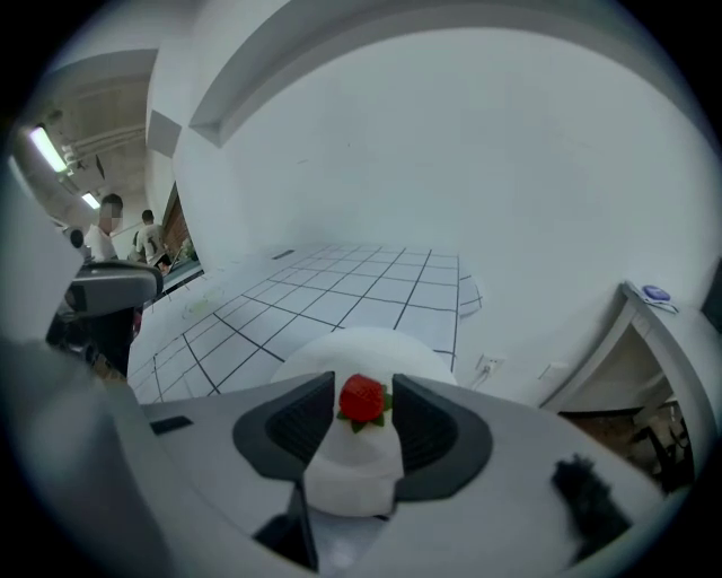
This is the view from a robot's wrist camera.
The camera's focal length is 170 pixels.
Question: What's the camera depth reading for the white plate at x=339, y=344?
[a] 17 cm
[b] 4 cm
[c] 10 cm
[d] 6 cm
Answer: a

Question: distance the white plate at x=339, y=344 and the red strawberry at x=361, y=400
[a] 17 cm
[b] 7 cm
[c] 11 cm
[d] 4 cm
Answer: b

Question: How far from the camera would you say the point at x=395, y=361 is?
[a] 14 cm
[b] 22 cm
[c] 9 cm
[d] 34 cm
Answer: a

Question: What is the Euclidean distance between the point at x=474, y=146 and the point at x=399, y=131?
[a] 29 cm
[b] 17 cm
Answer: b

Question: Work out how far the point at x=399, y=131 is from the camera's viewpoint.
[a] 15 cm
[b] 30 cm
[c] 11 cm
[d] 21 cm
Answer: b

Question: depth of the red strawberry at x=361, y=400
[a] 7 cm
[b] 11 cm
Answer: b

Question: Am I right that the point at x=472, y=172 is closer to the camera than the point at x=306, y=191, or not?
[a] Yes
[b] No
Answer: a

